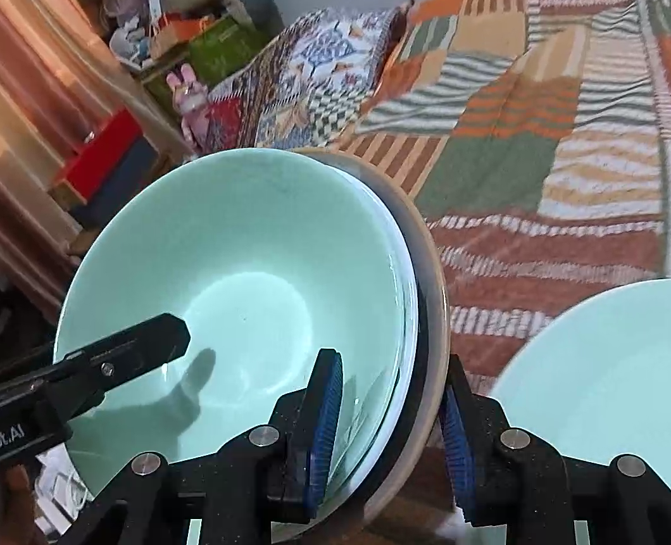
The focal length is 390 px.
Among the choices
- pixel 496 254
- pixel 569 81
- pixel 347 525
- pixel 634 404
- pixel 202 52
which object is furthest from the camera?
pixel 202 52

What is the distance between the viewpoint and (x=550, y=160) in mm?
255

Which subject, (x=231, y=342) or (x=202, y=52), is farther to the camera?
(x=202, y=52)

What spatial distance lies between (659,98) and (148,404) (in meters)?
0.43

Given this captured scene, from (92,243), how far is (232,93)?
1.640 feet

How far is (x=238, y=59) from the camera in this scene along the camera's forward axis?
53.66 inches

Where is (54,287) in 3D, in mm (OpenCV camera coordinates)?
(-1153, 59, 1290)

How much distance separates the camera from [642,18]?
0.34m

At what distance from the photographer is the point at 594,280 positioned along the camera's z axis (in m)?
0.18

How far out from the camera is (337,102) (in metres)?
0.60

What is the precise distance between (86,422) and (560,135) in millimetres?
362

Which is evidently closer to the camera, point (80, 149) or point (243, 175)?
point (243, 175)

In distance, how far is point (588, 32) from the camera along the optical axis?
379mm

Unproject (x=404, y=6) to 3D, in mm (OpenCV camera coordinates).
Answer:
(130, -567, 686)

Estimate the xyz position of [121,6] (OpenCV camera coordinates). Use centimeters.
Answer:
(-103.8, -120.5, 130.0)

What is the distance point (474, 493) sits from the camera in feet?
0.21

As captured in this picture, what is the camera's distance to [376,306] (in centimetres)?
12.0

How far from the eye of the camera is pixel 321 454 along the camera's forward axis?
0.08 m

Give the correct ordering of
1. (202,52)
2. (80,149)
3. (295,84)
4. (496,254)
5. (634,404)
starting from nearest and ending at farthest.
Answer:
(634,404) → (496,254) → (295,84) → (80,149) → (202,52)

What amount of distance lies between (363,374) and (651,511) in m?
0.09

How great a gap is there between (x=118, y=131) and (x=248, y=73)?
386mm

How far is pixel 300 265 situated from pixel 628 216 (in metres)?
0.20

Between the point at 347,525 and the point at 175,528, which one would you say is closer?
the point at 175,528
